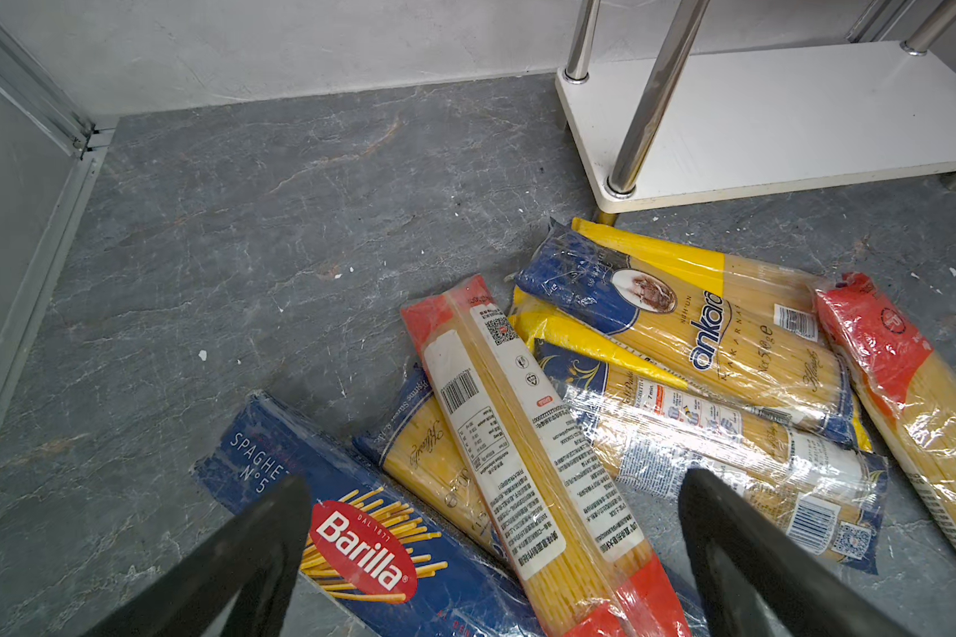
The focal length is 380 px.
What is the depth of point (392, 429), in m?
0.29
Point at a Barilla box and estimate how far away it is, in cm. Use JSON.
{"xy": [386, 558], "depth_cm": 23.8}
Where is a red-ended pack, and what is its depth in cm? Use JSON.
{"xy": [578, 548], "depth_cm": 22.3}
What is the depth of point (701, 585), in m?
0.09
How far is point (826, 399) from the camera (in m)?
0.29
